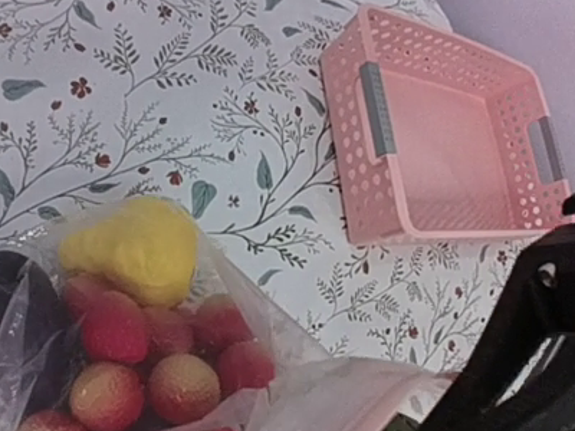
<question>Along the viewing direction, how far away is pixel 104,408? Measure in meters. Round it. Use a full sentence.</question>
<answer>The camera is separated from pixel 104,408 by 0.21 m.</answer>
<question>Which lies at a shorter distance from the camera: pixel 489,420 or pixel 351,351? Use a full sentence.</question>
<answer>Of pixel 489,420 and pixel 351,351, the one in front from the camera's view is pixel 489,420.</answer>
<question>What's the depth of pixel 171,349 in this frame? Measure in meters. Round it. Use a full sentence.</question>
<answer>Pixel 171,349 appears at a camera distance of 0.24 m.</answer>
<question>What's the camera's distance to pixel 121,262? Measure in meters. Round it. Use a full sentence.</question>
<answer>From where the picture was taken, pixel 121,262 is about 0.25 m away.</answer>
<question>What depth would a depth sensor at the camera report for pixel 456,22? Measure in meters. Round it. Use a full sentence.</question>
<answer>Along the camera's viewing axis, pixel 456,22 is 0.66 m out.</answer>
<question>What is the depth value of pixel 308,150? Measure in meters. Round it. Use a full sentence.</question>
<answer>From where the picture was taken, pixel 308,150 is about 0.43 m away.</answer>
<question>Based on this photo, what's the distance between pixel 104,408 and pixel 308,150? Measure in meters. Round it. Use a full sentence.</question>
<answer>The 3D distance between pixel 104,408 and pixel 308,150 comes to 0.29 m.</answer>
<question>Based on this photo, what's the distance between pixel 489,420 and pixel 171,349? Measure in meters. Round it. Tell me briefly.</question>
<answer>Straight-line distance, pixel 489,420 to pixel 171,349: 0.18 m.</answer>
